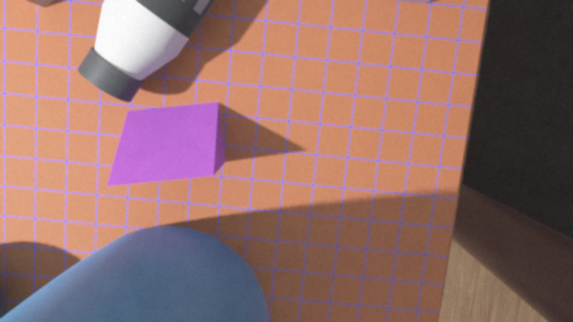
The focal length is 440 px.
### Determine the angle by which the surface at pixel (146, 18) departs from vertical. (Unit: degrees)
74

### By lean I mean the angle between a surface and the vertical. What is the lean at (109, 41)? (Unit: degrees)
65

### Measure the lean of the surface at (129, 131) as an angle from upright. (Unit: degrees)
39

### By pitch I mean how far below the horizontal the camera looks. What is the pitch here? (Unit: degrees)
81

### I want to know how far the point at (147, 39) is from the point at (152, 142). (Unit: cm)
5.4

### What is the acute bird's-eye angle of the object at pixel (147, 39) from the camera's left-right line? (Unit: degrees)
54

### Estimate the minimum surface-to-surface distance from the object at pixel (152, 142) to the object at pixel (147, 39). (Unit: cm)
1.2

